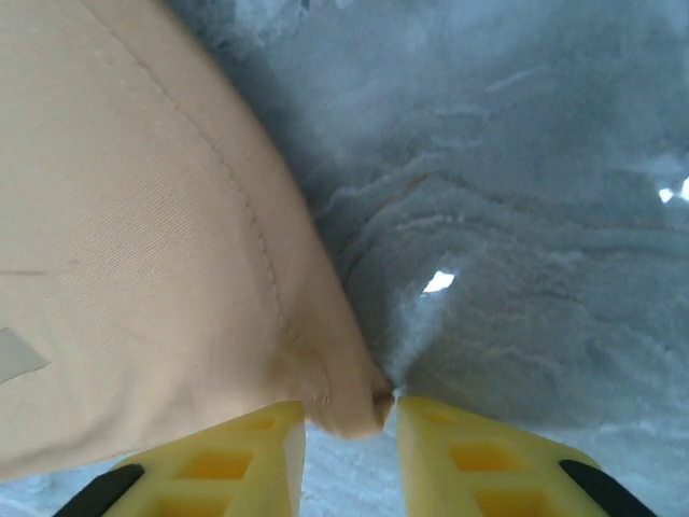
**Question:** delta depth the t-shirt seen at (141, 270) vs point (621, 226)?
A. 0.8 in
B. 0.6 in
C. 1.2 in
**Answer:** C

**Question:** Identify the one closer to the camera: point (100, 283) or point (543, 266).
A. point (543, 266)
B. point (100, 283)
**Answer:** A

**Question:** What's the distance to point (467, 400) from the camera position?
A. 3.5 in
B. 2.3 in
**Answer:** A

